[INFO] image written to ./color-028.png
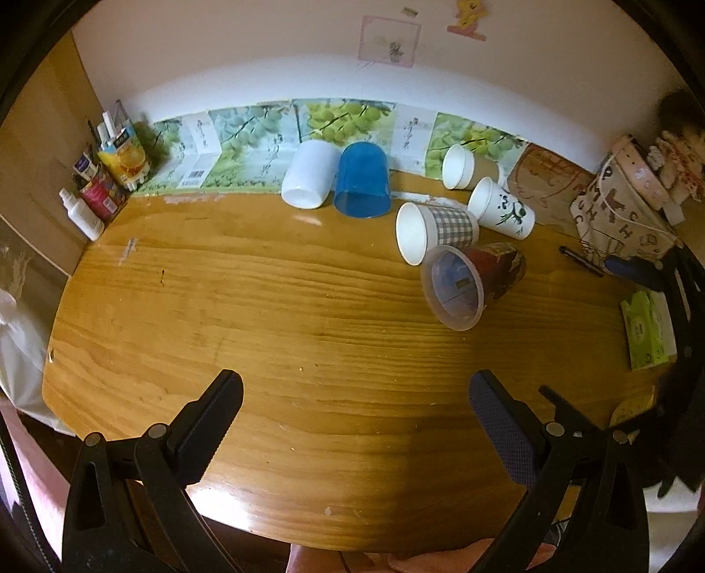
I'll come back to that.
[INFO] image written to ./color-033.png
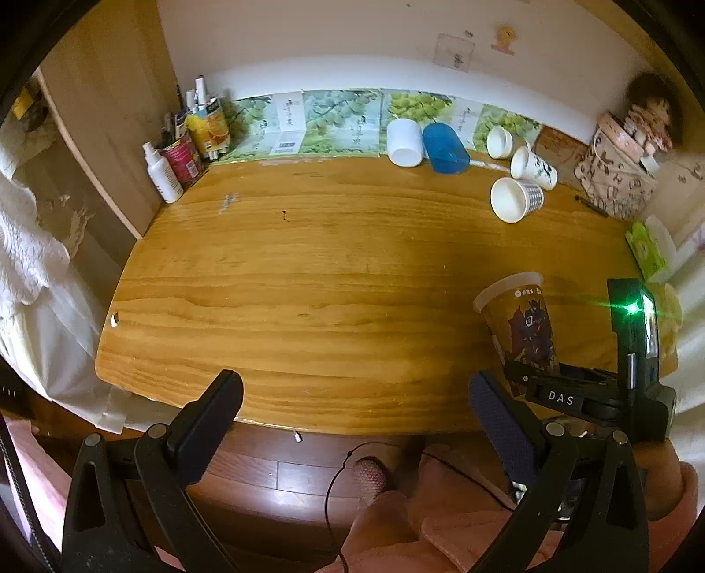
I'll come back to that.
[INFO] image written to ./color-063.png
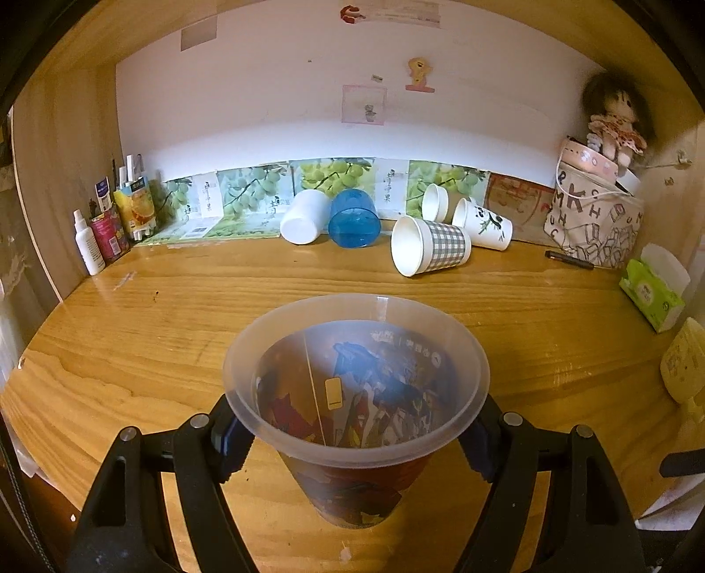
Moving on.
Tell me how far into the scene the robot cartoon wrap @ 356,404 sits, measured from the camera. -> approximately 11.2 cm
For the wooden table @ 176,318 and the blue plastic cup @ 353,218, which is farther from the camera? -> the blue plastic cup
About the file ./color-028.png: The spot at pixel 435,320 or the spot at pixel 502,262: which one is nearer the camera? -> the spot at pixel 502,262
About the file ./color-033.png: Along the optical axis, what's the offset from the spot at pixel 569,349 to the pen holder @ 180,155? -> approximately 9.0 cm
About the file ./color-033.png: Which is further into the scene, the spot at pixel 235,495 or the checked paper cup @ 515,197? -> the spot at pixel 235,495
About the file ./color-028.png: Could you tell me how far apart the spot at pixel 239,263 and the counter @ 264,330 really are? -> approximately 9.7 cm
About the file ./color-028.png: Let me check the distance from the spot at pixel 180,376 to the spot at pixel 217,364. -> approximately 5.4 cm
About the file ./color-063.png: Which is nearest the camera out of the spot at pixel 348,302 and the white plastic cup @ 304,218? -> the spot at pixel 348,302
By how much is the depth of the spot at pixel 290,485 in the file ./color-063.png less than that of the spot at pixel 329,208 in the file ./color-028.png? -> 21.5 cm
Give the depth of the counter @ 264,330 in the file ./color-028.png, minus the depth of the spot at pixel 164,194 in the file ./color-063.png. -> -17.6 cm
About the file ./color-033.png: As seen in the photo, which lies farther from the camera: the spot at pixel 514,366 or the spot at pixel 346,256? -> the spot at pixel 346,256
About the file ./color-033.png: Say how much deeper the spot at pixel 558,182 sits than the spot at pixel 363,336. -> approximately 15.3 cm
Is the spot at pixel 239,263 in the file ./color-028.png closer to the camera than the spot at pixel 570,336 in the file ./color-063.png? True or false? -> false
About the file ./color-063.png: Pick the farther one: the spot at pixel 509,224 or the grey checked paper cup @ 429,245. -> the spot at pixel 509,224
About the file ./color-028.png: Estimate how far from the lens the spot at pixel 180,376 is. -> approximately 26.0 cm
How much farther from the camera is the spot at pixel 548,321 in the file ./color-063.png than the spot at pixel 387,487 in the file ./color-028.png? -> 3.6 cm
